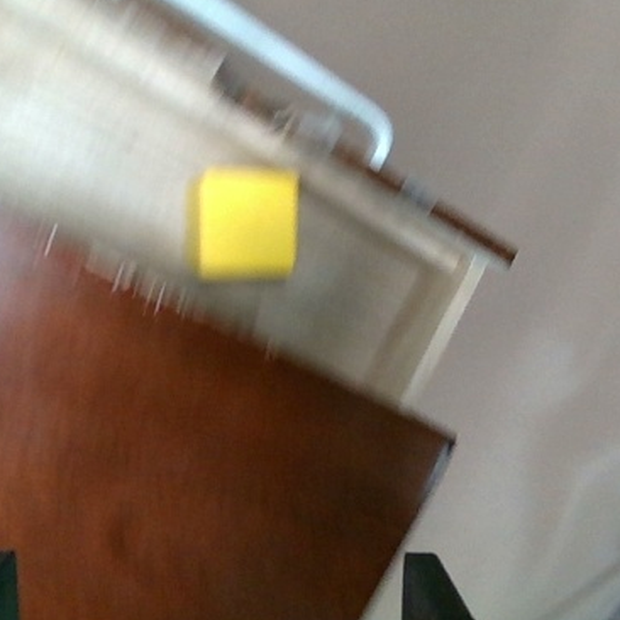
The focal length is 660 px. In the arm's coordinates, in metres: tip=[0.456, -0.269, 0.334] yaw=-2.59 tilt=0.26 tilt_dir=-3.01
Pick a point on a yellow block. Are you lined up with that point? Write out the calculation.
Yellow block: at (241, 238)
Going straight down, the gripper lands at: (156, 406)
Offset right in the image ~ 0.059 m
Offset up in the image ~ 0.067 m
Image right, in the arm's axes = (cos(yaw), sin(yaw)) = (cos(-2.59), sin(-2.59)) = (-0.852, -0.524)
Image up, in the arm's axes = (-sin(yaw), cos(yaw)) = (0.524, -0.852)
Move = offset right * image right + offset up * image up = 0.059 * (-0.852, -0.524) + 0.067 * (0.524, -0.852) = (-0.015, -0.088) m
New position = tip + move = (0.456, -0.269) + (-0.015, -0.088) = (0.441, -0.357) m
Distance to move = sqrt((-0.015)**2 + (-0.088)**2) = 0.089 m
Lined up (within 0.02 m)? 0.089 >= 0.02, so no
